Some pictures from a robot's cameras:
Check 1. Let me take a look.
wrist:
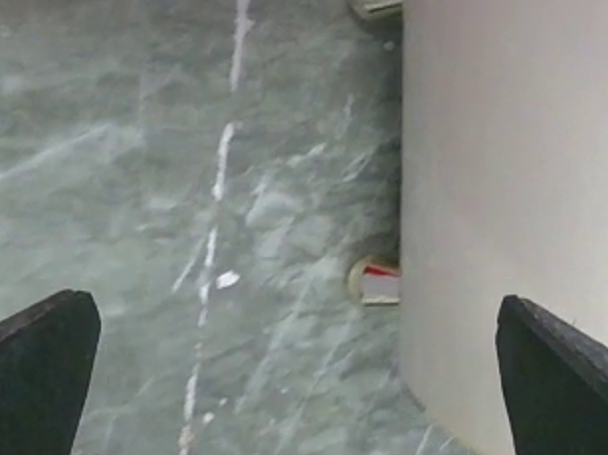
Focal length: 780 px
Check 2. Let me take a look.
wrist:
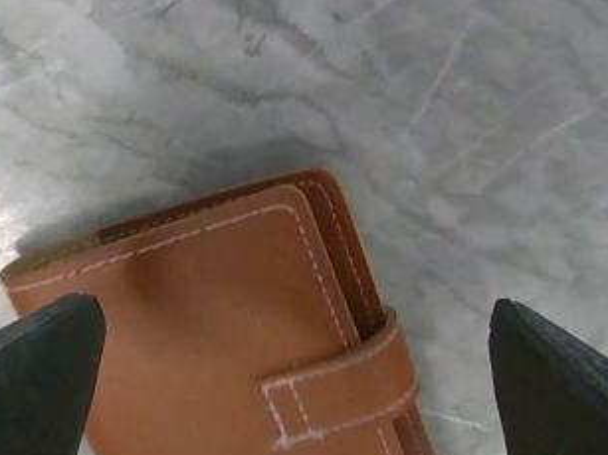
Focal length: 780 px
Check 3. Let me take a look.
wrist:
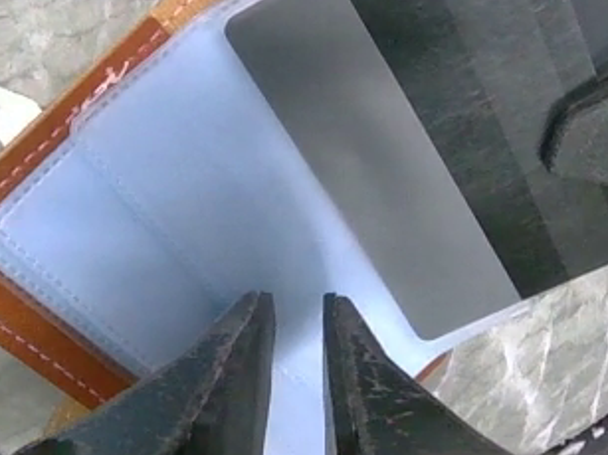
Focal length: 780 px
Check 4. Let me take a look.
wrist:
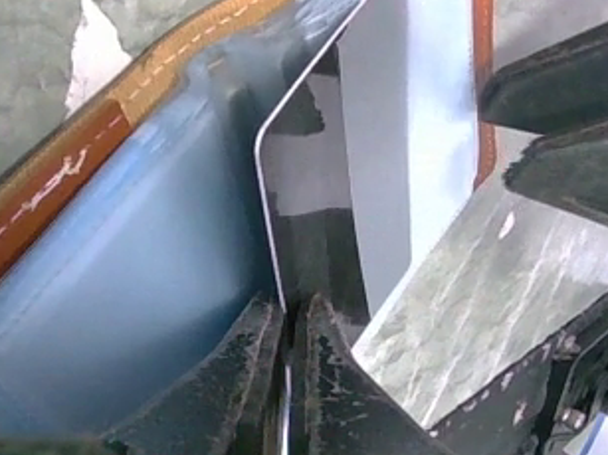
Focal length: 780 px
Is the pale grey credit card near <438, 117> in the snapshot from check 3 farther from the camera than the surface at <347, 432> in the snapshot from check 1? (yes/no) No
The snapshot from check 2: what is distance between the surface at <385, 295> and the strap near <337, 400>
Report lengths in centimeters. 3
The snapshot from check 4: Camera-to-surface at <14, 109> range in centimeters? 11
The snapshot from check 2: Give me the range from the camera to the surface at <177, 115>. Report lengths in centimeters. 18
